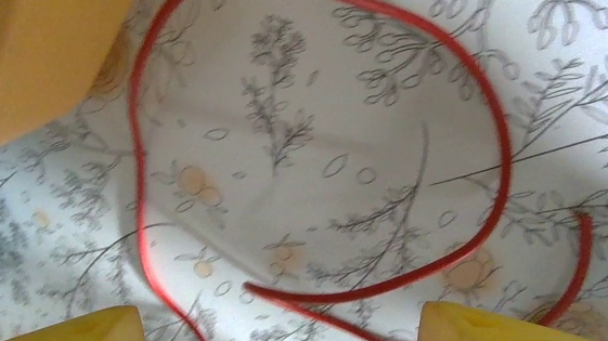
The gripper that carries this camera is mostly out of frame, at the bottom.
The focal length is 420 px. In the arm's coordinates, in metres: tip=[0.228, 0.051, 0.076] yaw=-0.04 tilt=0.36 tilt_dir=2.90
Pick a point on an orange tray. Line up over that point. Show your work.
Orange tray: at (24, 35)
Spot straight below the gripper: (342, 200)
Gap right in the picture ~ -0.061 m
Gap up in the picture ~ 0.061 m
Picture right, in the arm's axes = (cos(yaw), sin(yaw)) = (cos(-0.04), sin(-0.04)) = (0.999, -0.040)
Picture up, in the arm's axes = (-sin(yaw), cos(yaw)) = (0.040, 0.999)
Move = gap right * picture right + gap up * picture up = -0.061 * (0.999, -0.040) + 0.061 * (0.040, 0.999) = (-0.058, 0.063) m
Goal = tip + move = (0.228, 0.051) + (-0.058, 0.063) = (0.170, 0.114) m
Length of the move = sqrt((-0.058)**2 + 0.063**2) = 0.086 m
Lined up to begin with (within 0.02 m)? 0.086 >= 0.02, so no
